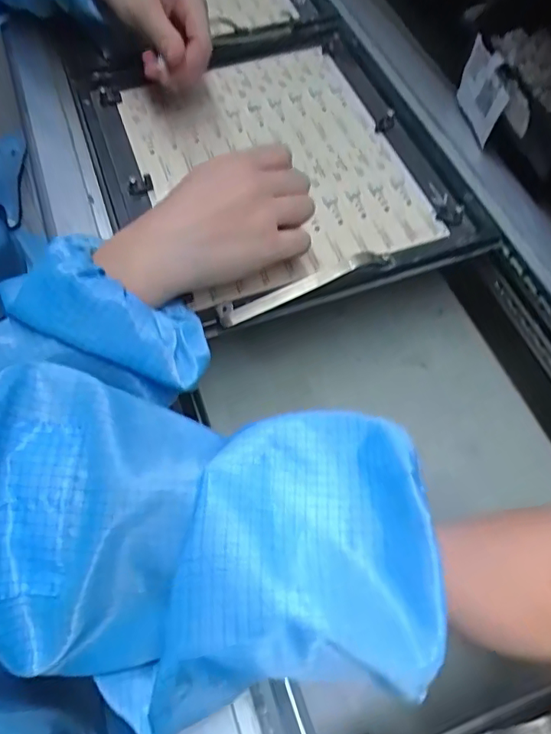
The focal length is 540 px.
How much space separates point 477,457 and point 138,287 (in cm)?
30.0

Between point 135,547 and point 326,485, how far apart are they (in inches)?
3.59

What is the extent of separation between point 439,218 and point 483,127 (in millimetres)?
82

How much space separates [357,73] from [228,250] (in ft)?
0.900

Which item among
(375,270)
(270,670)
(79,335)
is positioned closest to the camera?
(270,670)

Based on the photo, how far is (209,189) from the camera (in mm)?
344

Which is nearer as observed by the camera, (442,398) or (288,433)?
(288,433)

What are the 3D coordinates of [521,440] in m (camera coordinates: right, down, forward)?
(0.205, 0.061, 0.451)

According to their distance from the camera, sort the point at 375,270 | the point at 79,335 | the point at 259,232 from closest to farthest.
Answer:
the point at 79,335 → the point at 259,232 → the point at 375,270

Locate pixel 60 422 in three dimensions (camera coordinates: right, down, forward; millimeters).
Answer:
(-106, 27, 268)

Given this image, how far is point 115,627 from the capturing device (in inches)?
10.43

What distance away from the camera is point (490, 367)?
0.498m

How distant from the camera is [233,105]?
0.502 m

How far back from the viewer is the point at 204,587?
225 millimetres

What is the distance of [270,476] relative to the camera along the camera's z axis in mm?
249

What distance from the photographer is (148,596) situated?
10.08 inches

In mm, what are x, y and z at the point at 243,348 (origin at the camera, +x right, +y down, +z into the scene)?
(-28, -16, 470)

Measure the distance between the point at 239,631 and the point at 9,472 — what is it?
0.426 feet

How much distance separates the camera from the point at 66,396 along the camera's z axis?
0.274 metres

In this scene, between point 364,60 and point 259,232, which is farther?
point 364,60

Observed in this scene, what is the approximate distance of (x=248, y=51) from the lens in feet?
1.749

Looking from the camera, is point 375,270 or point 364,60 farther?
point 364,60

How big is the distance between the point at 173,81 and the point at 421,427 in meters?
0.363
